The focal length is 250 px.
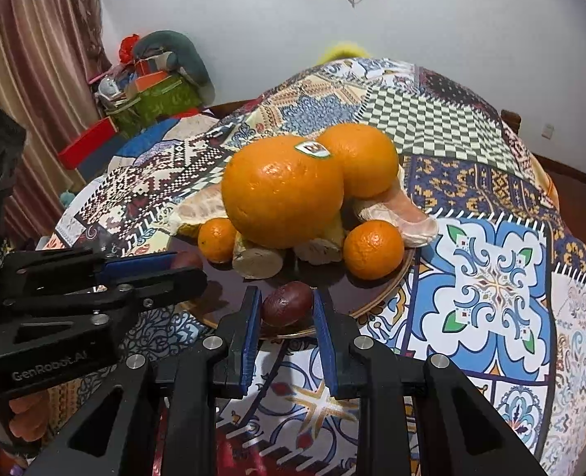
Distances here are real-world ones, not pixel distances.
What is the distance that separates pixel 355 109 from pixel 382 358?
38.9 cm

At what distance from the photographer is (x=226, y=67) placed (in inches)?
50.46

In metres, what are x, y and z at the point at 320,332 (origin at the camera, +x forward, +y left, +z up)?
(0.092, -0.011, -0.036)

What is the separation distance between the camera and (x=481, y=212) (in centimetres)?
17.8

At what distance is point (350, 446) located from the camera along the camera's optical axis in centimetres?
9.3

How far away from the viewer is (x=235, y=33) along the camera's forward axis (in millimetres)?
1086

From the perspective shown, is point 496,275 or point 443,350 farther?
point 496,275

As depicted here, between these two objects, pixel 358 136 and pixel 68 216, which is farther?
pixel 68 216

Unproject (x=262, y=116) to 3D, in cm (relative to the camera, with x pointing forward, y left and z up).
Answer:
(36.3, 4.6, 18.9)

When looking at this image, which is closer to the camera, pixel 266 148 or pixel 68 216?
pixel 266 148

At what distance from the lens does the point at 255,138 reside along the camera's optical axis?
0.36m

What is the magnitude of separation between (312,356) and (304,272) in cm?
5.7

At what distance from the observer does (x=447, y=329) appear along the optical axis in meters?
0.12

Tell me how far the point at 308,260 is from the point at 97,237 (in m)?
0.24

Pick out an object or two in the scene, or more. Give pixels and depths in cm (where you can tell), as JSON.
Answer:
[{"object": "dark round plate", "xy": [374, 294], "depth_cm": 13.5}, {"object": "curtain", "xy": [17, 64]}, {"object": "patchwork cloth", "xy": [493, 282], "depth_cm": 13.8}]

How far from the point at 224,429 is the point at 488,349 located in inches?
6.31

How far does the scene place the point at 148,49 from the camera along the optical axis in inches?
42.54

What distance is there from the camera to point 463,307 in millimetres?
131
